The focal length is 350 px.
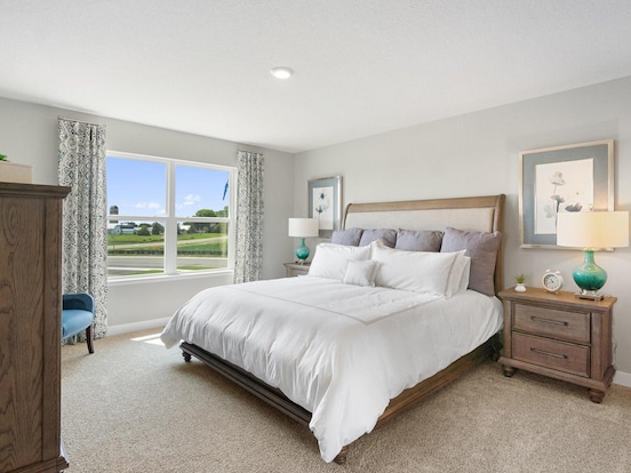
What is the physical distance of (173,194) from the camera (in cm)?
470

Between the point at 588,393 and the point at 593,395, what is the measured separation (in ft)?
0.45

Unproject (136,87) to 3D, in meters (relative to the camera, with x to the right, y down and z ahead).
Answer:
(-1.59, -1.32, 3.11)

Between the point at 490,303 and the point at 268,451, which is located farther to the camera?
the point at 490,303

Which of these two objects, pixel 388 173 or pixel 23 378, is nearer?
pixel 23 378

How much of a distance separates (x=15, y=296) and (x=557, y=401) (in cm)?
325

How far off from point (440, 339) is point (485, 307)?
77cm

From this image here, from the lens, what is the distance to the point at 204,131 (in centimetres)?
459

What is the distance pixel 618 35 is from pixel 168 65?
3116 mm

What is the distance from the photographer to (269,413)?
2.44 m

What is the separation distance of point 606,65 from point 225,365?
376cm

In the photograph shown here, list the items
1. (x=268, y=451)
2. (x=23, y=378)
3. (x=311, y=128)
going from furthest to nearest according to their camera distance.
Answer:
(x=311, y=128) > (x=268, y=451) > (x=23, y=378)

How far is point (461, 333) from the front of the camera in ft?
8.72

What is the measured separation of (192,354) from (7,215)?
2.47 m

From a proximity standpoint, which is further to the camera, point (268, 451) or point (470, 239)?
point (470, 239)

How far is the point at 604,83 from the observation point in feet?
9.59

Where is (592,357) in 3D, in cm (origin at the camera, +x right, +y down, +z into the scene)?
(204, 89, 256)

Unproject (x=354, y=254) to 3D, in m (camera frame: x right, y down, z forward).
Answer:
(0.42, 0.19, 3.70)

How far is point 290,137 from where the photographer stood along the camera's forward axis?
4.84 meters

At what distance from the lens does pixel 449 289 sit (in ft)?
9.51

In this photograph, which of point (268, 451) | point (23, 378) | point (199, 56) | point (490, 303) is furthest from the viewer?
point (490, 303)

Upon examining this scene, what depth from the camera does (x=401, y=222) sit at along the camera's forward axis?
165 inches

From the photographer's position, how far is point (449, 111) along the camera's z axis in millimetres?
3685
